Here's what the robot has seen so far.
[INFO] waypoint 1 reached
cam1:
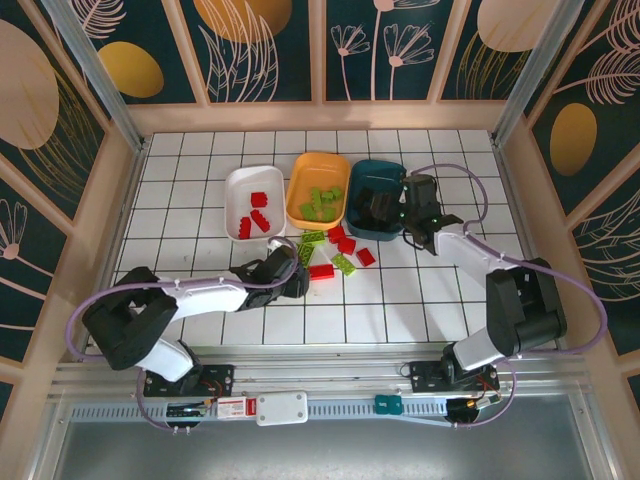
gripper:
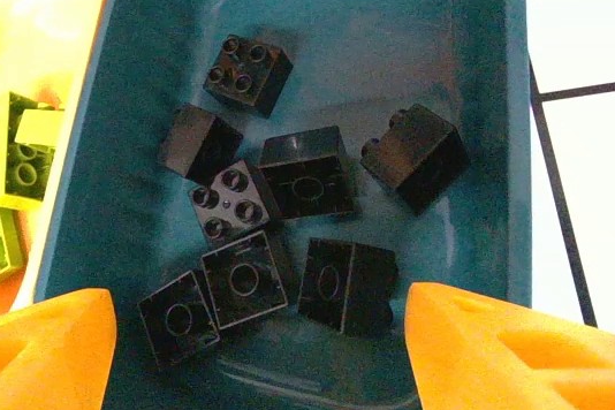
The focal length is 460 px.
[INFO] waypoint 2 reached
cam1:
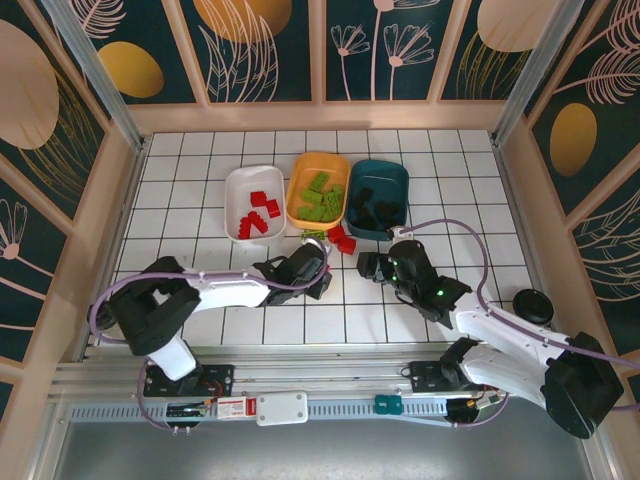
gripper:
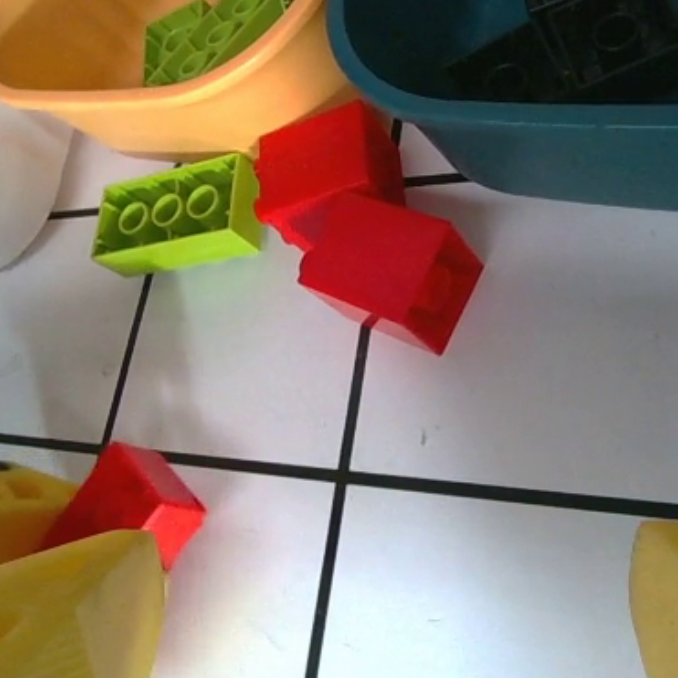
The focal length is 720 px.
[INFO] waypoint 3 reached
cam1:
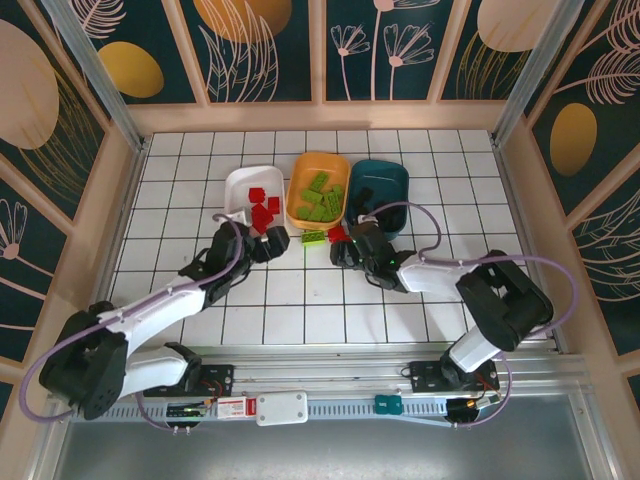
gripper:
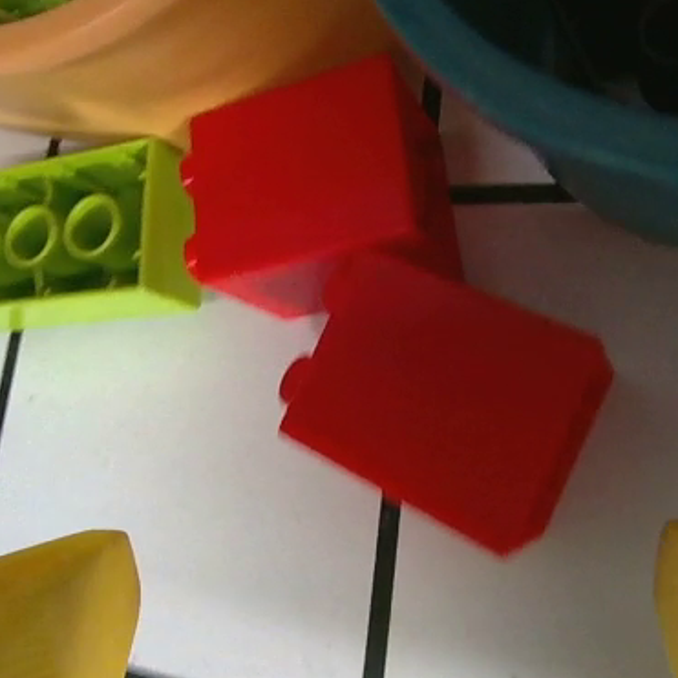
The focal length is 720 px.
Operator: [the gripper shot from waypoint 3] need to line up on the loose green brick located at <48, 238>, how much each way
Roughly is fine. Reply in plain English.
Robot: Move 7 cm left and 2 cm up to align with the loose green brick located at <48, 238>.
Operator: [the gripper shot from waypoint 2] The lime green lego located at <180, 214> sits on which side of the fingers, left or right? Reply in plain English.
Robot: From what I can see, left.
